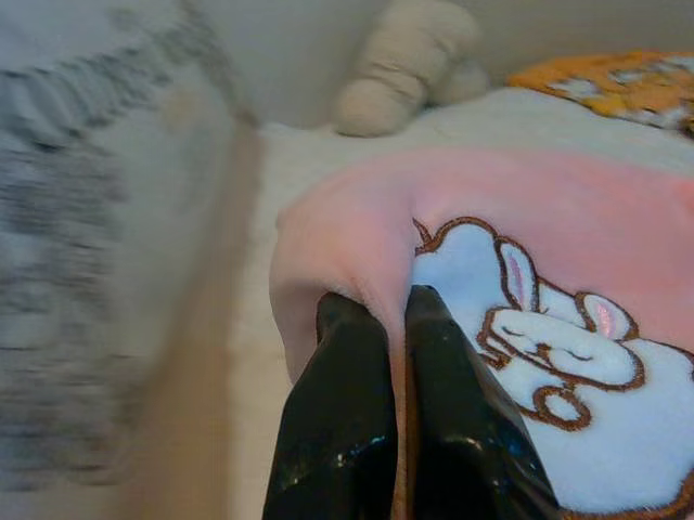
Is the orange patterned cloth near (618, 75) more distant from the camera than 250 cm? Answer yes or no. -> no
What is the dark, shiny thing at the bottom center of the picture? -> A black two-fingered gripper
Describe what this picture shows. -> A black gripper pinches the edge of a soft pink plush item with a sleeping white bunny design, on a cream surface with a rolled beige item and an orange patterned item behind it.
